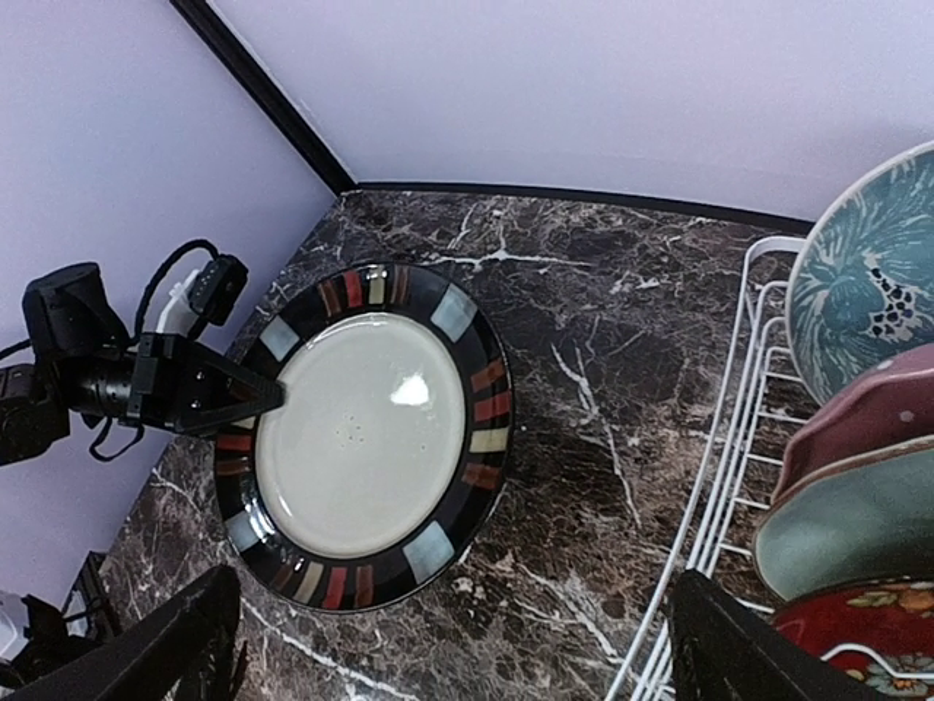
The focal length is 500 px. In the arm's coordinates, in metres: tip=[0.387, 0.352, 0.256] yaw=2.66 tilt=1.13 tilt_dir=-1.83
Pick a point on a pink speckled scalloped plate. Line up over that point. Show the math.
Pink speckled scalloped plate: at (883, 409)
Going straight down, the gripper lands at: (622, 639)
Gap right in the picture ≈ 0.136 m
Gap up in the picture ≈ 0.049 m
Picture right, in the arm's axes = (cos(yaw), sin(yaw)) = (cos(2.66), sin(2.66)) = (-0.886, 0.463)
Picture up, in the arm's axes = (-sin(yaw), cos(yaw)) = (-0.463, -0.886)
Move = gap right × picture right + gap up × picture up = 0.136 × (-0.886, 0.463) + 0.049 × (-0.463, -0.886) = (-0.143, 0.020) m
New position = tip + move = (0.387, 0.352) + (-0.143, 0.020) = (0.244, 0.372) m
Length of the move = √((-0.143)² + 0.020²) = 0.144 m
Lined up to begin with (within 0.02 m)? 0.144 ≥ 0.02, so no
